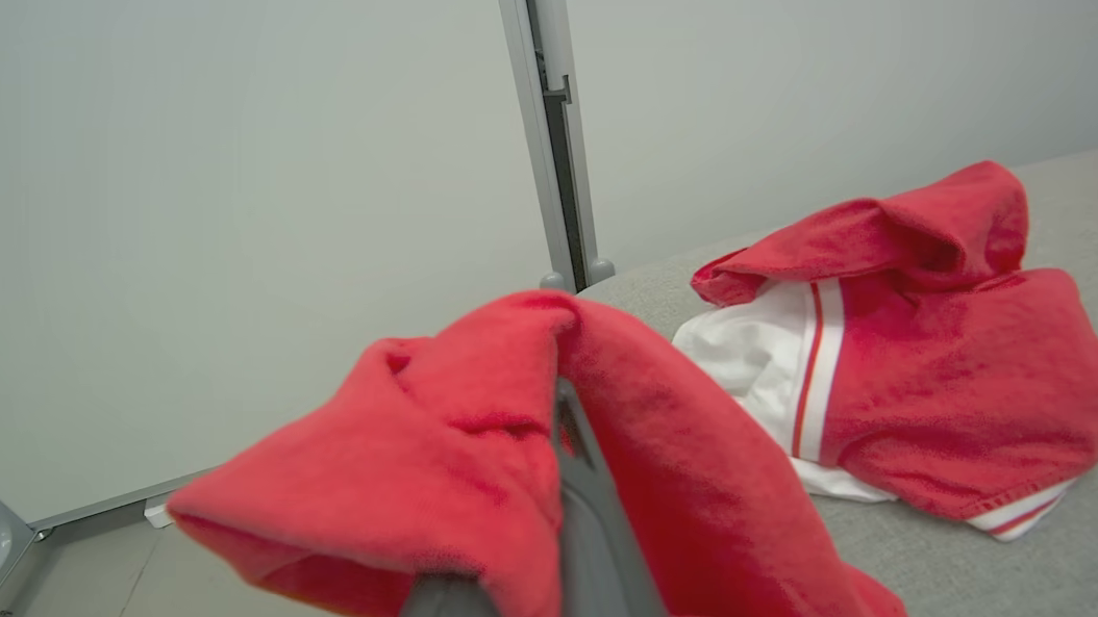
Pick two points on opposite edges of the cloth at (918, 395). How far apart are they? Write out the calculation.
Physical size ≈ 16.0 cm
Edges: (819, 212), (995, 536)
Size in the image = sqrt((995 - 819)^2 + (536 - 212)^2) = 369 px
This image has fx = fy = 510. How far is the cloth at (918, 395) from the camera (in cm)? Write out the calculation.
Distance from the camera = focal length * physical size / size in the image = 510 * 16.0 / 369 = 22.1 cm
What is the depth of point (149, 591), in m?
0.737
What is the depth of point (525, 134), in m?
0.652
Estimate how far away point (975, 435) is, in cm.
20.2
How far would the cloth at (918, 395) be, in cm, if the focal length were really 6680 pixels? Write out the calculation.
Distance from the camera = focal length * physical size / size in the image = 6680 * 16.0 / 369 = 289.6 cm
